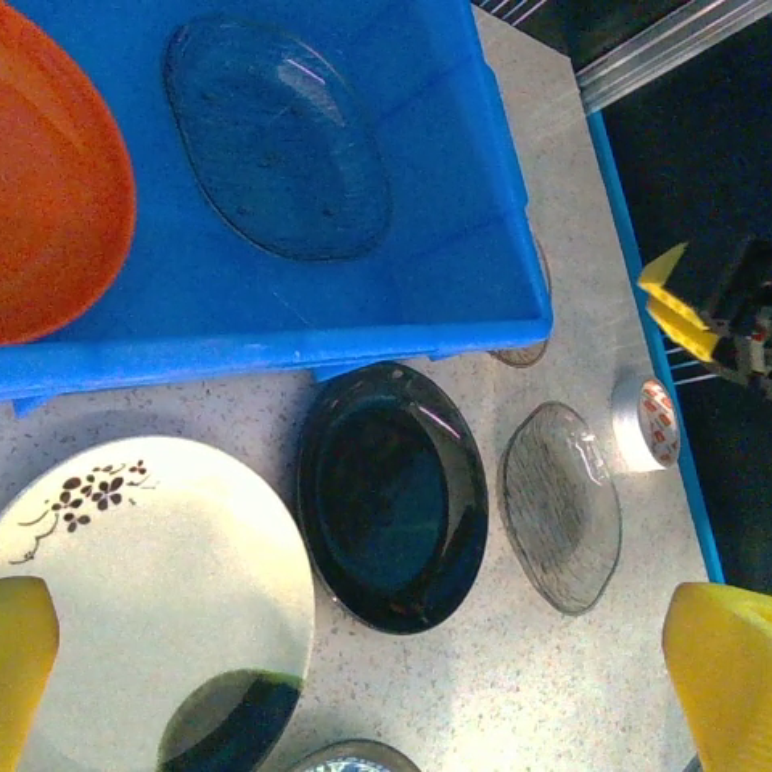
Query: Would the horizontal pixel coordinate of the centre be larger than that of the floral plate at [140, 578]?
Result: Yes
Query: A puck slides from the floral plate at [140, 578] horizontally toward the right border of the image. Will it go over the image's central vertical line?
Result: Yes
